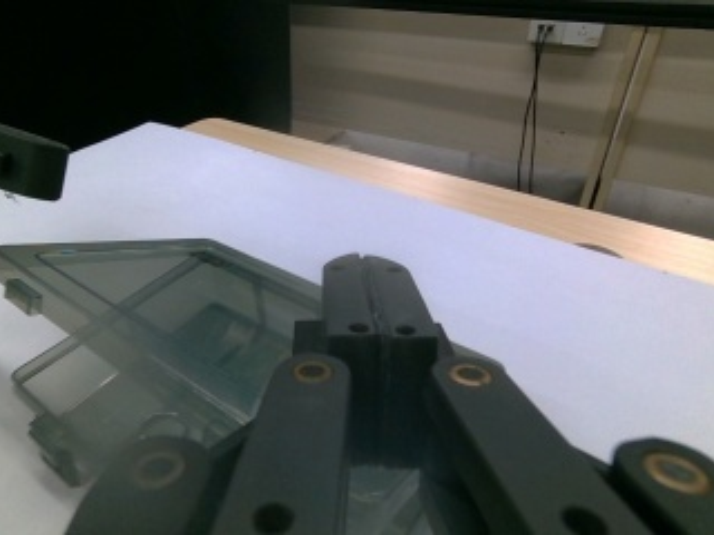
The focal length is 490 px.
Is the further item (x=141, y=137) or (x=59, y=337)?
(x=141, y=137)

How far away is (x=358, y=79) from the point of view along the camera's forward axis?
5.371 feet

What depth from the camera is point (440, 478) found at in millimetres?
74

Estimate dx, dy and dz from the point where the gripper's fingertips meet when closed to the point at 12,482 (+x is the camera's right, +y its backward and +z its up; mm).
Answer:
(-166, -106, -95)

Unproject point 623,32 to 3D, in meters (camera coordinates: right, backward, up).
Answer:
(0.655, -1.244, 0.582)

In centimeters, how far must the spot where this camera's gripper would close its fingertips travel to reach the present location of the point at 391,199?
34.0

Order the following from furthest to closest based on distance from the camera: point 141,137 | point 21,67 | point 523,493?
point 21,67 > point 141,137 > point 523,493

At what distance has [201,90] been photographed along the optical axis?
3.638 feet

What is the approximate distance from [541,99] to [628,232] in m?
1.11

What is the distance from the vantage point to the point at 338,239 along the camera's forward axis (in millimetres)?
390

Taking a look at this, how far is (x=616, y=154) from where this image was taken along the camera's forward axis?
4.631ft

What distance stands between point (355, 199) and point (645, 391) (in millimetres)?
267

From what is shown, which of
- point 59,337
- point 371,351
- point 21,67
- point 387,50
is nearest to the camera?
point 371,351

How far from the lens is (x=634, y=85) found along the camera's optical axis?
130.0 centimetres

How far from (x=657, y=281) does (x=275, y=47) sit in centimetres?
117.8

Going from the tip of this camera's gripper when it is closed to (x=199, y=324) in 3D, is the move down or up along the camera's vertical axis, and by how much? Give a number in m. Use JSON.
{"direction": "down", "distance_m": 0.022}

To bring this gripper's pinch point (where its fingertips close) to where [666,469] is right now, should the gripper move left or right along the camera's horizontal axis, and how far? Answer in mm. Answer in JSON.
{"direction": "right", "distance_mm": 34}

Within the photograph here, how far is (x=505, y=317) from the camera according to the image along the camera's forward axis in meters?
0.32

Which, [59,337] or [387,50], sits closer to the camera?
[59,337]

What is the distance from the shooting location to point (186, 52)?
1040 mm

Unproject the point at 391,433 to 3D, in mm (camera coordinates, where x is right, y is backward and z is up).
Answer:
(6, -84, -29)

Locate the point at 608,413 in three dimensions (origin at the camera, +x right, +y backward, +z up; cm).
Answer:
(12.8, -25.9, -7.5)

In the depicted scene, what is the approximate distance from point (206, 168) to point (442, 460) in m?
0.48

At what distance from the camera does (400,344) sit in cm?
8.1

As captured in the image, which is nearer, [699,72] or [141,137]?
[141,137]

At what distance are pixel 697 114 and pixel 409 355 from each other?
4.984 feet

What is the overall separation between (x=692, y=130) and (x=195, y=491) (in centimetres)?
157.3
